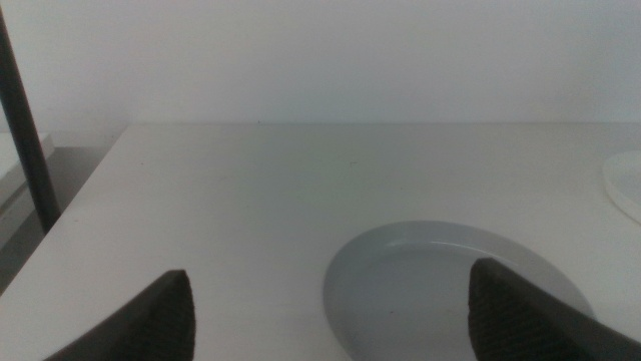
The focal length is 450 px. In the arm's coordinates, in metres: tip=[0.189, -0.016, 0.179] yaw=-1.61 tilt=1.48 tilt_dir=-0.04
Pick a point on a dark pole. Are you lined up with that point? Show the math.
Dark pole: at (12, 89)
Where the gripper would land if lowered straight down: below the image
Error right in the image ≈ -0.245 m
Error up in the image ≈ 0.263 m
Image right, in the arm's axes = (cos(yaw), sin(yaw)) = (cos(-1.61), sin(-1.61)) = (-0.039, -0.999)
Image up, in the arm's axes = (-sin(yaw), cos(yaw)) = (0.999, -0.039)
Move = error right × image right + error up × image up = -0.245 × (-0.039, -0.999) + 0.263 × (0.999, -0.039) = (0.272, 0.234) m
Goal = tip + move = (0.189, -0.016) + (0.272, 0.234) = (0.461, 0.218) m
Distance to move = √(0.272² + 0.234²) = 0.359 m
Lined up (within 0.02 m)? 0.359 ≥ 0.02, so no
